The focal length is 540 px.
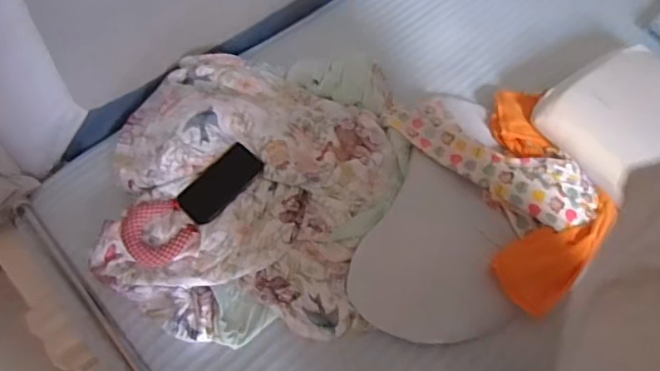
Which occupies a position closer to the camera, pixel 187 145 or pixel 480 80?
pixel 187 145

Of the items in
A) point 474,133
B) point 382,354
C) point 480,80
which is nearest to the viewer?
point 382,354

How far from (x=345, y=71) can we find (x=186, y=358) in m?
0.622

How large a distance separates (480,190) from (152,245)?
60.4cm

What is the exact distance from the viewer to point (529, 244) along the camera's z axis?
0.953m

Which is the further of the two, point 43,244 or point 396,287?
point 43,244

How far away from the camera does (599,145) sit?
3.457ft

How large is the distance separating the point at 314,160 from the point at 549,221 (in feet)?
1.426

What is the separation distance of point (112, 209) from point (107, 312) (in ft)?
0.630

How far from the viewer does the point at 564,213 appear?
96.2cm

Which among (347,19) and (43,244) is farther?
(347,19)

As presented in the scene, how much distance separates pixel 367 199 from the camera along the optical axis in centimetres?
97.0

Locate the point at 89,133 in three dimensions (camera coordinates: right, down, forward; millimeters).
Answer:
(-504, -109, 1133)

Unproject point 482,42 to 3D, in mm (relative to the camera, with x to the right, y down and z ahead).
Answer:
(370, -348, 1313)

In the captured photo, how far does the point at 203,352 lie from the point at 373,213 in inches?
14.75

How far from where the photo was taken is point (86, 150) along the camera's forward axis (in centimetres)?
112.6

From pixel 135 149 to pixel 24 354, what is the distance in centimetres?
102.3

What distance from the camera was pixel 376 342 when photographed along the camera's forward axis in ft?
2.944

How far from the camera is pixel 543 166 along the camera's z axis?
102.2 cm

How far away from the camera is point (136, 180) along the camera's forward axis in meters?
0.975

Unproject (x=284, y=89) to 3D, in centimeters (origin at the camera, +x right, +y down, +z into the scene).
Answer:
(-9.3, -19.6, 110.7)

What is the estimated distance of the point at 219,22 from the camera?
221.3 centimetres

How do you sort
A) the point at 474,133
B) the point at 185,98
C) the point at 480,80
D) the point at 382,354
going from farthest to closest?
the point at 480,80, the point at 474,133, the point at 185,98, the point at 382,354
